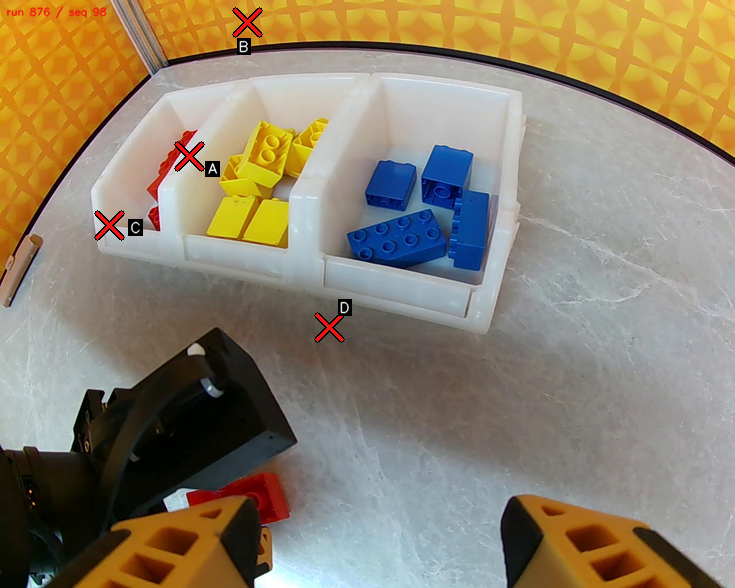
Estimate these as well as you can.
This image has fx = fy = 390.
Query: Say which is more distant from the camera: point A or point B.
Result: Point B
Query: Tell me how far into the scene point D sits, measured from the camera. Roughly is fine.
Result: Approximately 27 centimetres
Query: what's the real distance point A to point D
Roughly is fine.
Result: Approximately 18 centimetres
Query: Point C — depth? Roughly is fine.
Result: Approximately 30 centimetres
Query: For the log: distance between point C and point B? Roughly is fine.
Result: Approximately 41 centimetres
